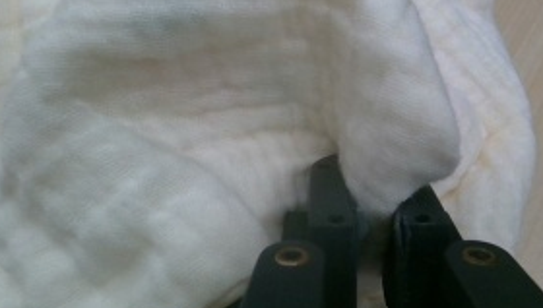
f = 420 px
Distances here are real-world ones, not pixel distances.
Pixel 478,227 and pixel 466,248: distance?
=> 3.0 centimeters
How far is pixel 435,124 away from pixel 404,53?
=> 1.6 centimeters
From the viewpoint of this shot, is pixel 377,212 under 7 centimeters away? (Y/N)
=> N
Which would the camera see as farther away: pixel 466,248 or pixel 128,254?
=> pixel 128,254
How far away from the viewer does pixel 478,227 sit?
=> 9.4 centimeters
What's the depth of pixel 435,124 in this frame?
=> 8.2 centimeters
